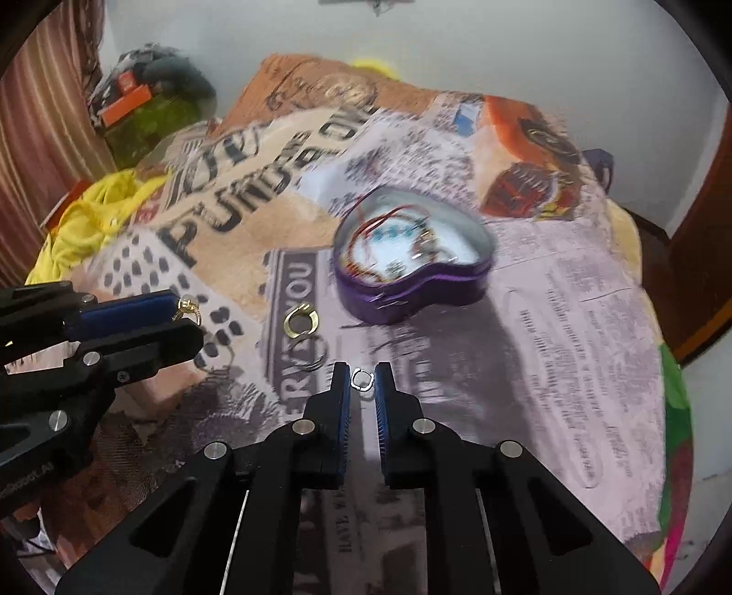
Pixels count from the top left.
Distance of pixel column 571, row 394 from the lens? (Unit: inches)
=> 4.7 inches
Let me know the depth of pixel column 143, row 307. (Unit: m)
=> 0.098 metres
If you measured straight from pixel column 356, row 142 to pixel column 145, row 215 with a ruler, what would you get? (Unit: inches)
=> 10.1 inches
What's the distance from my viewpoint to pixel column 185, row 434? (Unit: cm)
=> 10.4 centimetres
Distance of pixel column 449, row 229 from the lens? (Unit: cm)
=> 17.9 centimetres
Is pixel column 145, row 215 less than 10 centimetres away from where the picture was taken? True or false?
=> false
